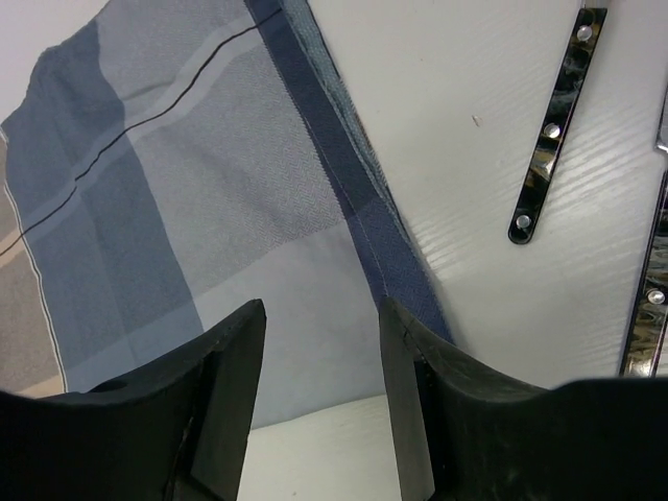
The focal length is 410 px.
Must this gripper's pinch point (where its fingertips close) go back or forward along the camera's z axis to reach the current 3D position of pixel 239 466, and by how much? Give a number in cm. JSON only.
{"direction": "back", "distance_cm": 3.7}

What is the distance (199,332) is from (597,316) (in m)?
0.262

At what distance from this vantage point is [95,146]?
1.223ft

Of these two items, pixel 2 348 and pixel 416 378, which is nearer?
pixel 416 378

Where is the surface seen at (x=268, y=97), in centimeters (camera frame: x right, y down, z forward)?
(-4.6, -10.8, 28.4)

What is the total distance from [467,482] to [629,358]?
17.3 centimetres

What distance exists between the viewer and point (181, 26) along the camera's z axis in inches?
12.82

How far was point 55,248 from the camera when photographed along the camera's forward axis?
40.1 cm

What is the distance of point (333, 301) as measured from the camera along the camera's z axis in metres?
0.261

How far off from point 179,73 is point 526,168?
0.271 metres

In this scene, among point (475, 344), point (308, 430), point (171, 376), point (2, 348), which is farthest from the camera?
point (2, 348)

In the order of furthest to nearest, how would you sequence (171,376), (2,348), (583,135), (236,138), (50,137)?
(2,348)
(50,137)
(236,138)
(583,135)
(171,376)

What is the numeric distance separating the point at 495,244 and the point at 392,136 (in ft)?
0.284

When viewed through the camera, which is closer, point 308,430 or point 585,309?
point 585,309

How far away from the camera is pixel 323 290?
0.264 metres

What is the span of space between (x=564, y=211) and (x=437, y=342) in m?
0.143

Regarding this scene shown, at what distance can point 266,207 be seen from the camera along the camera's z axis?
285 millimetres

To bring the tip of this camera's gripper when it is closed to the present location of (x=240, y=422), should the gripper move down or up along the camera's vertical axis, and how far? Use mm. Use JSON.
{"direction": "down", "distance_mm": 26}

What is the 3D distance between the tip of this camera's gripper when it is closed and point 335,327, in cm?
11.5

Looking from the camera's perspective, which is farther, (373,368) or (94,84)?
(94,84)

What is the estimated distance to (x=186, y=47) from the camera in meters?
0.323

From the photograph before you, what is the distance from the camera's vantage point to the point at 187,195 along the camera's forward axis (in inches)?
12.56

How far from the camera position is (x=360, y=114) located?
25.4 cm

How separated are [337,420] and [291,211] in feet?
0.454

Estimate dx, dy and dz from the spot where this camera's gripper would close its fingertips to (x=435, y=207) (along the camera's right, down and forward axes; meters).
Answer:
(0.061, -0.045, 0.083)

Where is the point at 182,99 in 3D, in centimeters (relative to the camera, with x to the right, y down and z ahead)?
(-12.2, -12.2, 32.5)

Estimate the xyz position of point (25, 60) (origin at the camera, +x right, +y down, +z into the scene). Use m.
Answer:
(-0.337, -0.210, 0.443)
